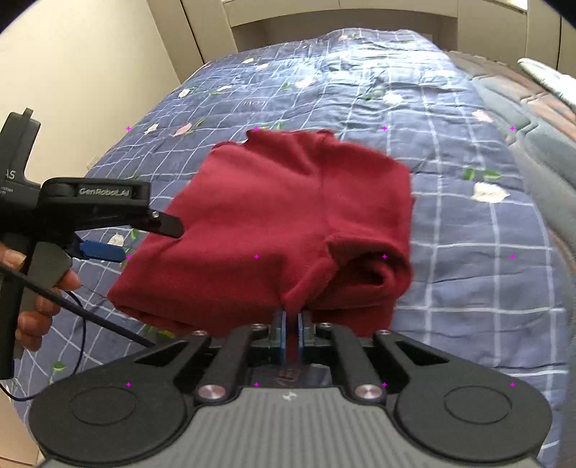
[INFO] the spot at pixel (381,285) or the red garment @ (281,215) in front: The spot at pixel (381,285)
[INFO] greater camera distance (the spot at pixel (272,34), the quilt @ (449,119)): The spot at pixel (272,34)
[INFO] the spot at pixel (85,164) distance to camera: 110.4cm
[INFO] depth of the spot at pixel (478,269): 20.4cm
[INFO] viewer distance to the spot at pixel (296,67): 66.0cm
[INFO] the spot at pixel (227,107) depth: 54.7cm
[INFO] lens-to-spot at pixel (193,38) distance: 130.5cm
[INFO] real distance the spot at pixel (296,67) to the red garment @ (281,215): 67.0cm
